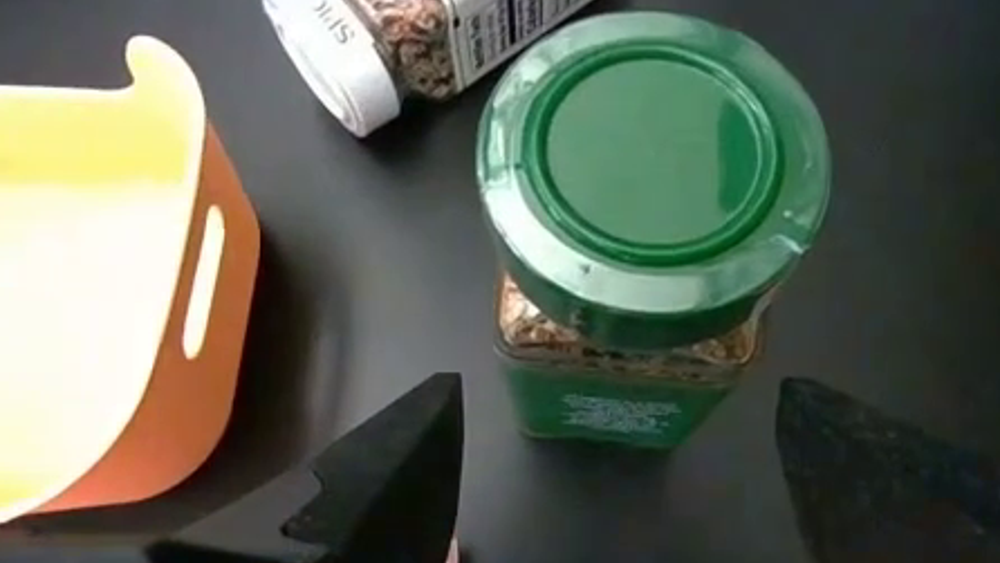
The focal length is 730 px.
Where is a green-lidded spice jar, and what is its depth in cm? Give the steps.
Location: (655, 146)
Edges: (494, 229), (817, 229)
Span in the image = 817 - 494 = 323 px
Real span ~ 3.9 cm
Distance from the camera = focal length * real span / span in the image = 730 * 3.9 / 323 = 8.8 cm
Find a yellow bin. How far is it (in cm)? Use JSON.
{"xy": [39, 232], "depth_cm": 20.4}
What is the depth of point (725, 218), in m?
0.09
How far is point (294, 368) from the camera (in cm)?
19.3
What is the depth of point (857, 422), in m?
0.09
